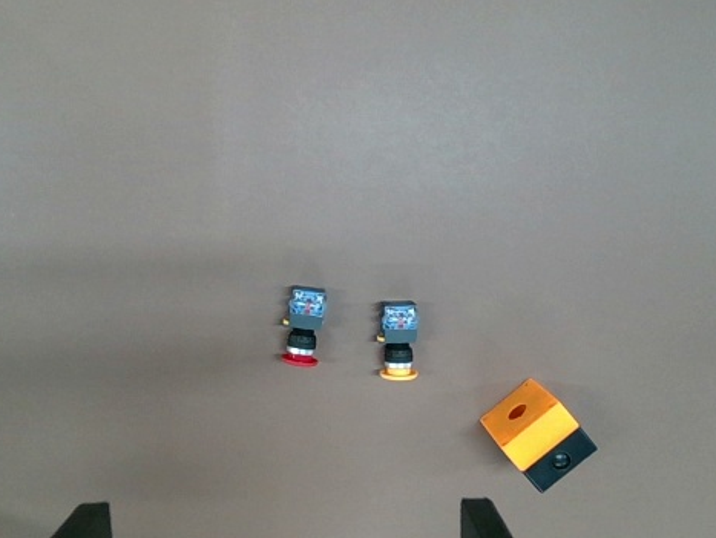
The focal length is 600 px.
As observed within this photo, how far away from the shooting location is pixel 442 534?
657 mm

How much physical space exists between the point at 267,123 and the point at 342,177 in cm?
8.9

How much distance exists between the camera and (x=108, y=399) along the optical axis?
600 millimetres

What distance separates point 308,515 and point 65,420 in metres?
0.281

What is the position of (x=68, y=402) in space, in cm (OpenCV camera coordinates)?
(-30.3, 13.9, 59.6)

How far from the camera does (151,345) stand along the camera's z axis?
1.957 ft

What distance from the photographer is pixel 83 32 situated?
54.8 centimetres

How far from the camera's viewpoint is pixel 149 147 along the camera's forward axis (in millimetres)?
569

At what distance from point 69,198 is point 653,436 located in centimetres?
66.7

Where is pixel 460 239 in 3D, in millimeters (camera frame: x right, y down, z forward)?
(103, -29, 611)

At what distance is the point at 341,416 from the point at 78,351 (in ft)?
0.919

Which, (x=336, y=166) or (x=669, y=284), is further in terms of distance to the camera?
(x=669, y=284)

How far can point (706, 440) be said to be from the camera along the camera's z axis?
0.669 m

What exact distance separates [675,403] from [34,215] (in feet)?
2.299

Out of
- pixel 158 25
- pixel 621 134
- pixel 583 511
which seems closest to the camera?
pixel 158 25

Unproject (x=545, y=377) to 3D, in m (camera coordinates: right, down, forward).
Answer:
(0.199, 0.117, 0.641)

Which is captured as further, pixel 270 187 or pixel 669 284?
pixel 669 284

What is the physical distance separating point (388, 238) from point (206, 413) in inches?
10.39

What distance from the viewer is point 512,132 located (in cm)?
60.0

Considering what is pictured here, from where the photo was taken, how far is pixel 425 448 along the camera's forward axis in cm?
64.0

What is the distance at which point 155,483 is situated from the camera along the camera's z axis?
2.027ft

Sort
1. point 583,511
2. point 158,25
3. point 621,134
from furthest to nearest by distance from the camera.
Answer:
point 583,511, point 621,134, point 158,25
